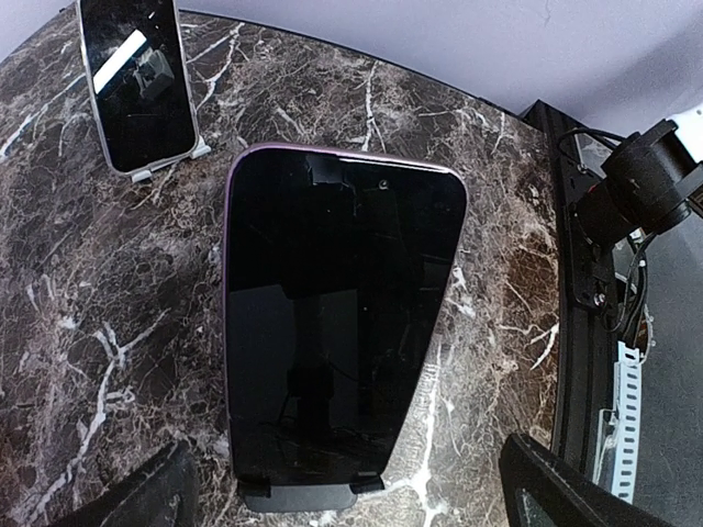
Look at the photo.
Point (403, 495) — depth? Measure in centimeters. A rough figure will do. Reply in plain English.
=> Point (403, 495) sits 22 cm from the camera.
Can you tell how far point (122, 139) is from the camera? Measure in centimeters. A rough figure will do. Reply in plain English.
=> In camera coordinates, point (122, 139) has a depth of 23 cm.
I want to know how far point (436, 136) is from the camera. Measure in centimeters. A rough figure will do. Reply in plain English.
=> The distance between the lens and point (436, 136) is 36 cm.
Would you say point (375, 83) or point (178, 474) is farther from the camera? Reply in plain English.
=> When point (375, 83) and point (178, 474) are compared by camera distance, the farther is point (375, 83).
How distant is point (190, 393) from point (436, 136)? Measure in centimeters. A rough figure will do. Reply in plain English.
=> Going straight from point (436, 136) to point (190, 393) covers 32 cm.
Need depth of point (190, 393) from the camera. Measure in centimeters. A rough figure will do. Reply in plain English.
=> In camera coordinates, point (190, 393) has a depth of 22 cm.
I want to know how far point (283, 379) is from the camera. Measure in centimeters. A rough figure will do. Reply in plain English.
=> The camera depth at point (283, 379) is 12 cm.
